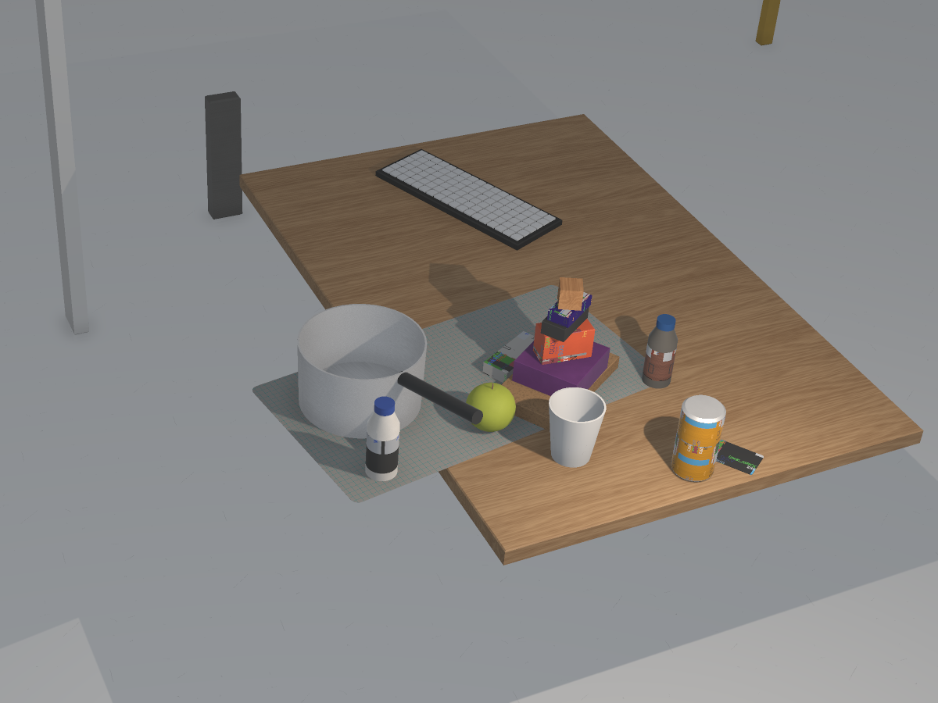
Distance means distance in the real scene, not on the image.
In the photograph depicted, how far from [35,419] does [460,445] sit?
148.4 cm

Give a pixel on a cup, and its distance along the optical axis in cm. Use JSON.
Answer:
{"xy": [574, 425], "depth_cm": 241.7}

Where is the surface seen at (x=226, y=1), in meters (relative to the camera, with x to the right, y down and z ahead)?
(-0.813, -1.174, 5.456)

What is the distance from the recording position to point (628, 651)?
10.485ft

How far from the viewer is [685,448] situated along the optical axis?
2.441m

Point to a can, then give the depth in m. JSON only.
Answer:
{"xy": [698, 437], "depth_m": 2.419}

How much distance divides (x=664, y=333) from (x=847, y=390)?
13.32 inches

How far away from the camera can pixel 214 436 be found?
3635 millimetres

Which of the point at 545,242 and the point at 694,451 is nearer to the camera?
the point at 694,451

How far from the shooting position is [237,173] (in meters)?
4.302

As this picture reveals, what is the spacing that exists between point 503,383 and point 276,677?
0.851 m

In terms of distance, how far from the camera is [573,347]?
8.454 feet

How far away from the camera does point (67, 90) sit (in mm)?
3528

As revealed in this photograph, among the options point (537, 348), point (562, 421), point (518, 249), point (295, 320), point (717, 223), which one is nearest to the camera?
point (562, 421)

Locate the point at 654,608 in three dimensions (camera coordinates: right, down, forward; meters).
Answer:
(0.375, 0.521, 3.294)

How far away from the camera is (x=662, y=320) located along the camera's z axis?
8.527 ft

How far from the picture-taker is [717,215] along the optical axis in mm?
4552

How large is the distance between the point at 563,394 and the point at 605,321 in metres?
0.353

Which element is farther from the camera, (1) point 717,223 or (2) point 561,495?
(1) point 717,223
